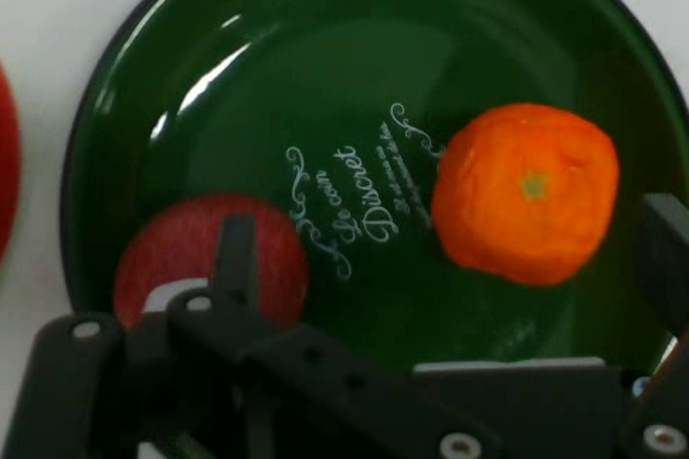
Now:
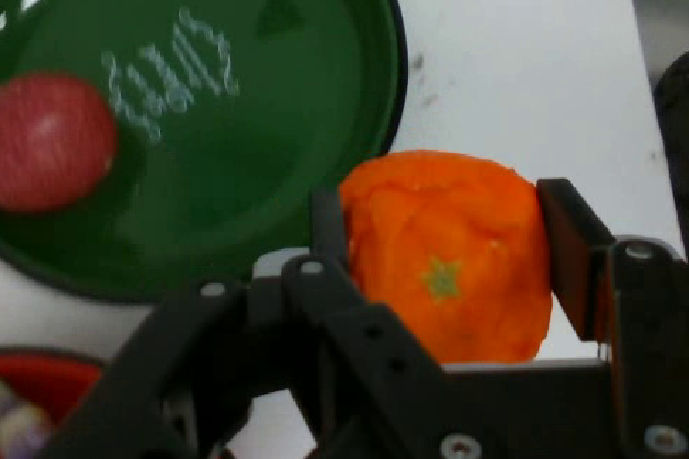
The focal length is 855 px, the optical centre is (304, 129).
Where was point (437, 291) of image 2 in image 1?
moved
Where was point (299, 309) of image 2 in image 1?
on the gripper
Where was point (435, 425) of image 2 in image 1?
on the gripper
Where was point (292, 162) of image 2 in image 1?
[516, 334]
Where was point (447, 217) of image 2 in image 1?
moved
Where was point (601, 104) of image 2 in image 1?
out of view
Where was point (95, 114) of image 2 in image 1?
[293, 266]
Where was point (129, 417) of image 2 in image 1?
on the gripper
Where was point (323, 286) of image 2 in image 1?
on the gripper
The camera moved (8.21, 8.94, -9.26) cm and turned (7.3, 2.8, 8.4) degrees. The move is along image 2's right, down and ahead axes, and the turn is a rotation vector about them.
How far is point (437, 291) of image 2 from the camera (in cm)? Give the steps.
In image 1: it moved, so can't triangulate
Estimated depth ~ 17.0 cm
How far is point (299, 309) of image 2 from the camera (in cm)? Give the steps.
In image 1: it moves with the camera, so can't triangulate
Estimated depth ~ 13.4 cm
